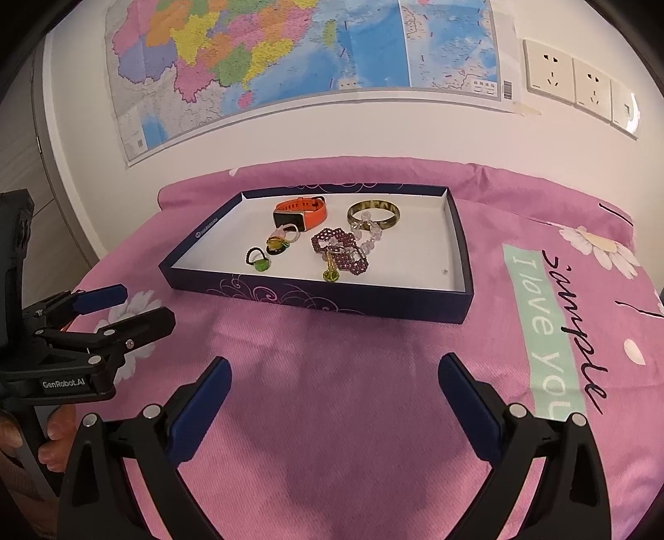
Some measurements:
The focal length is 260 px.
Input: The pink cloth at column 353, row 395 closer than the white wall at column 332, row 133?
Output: yes
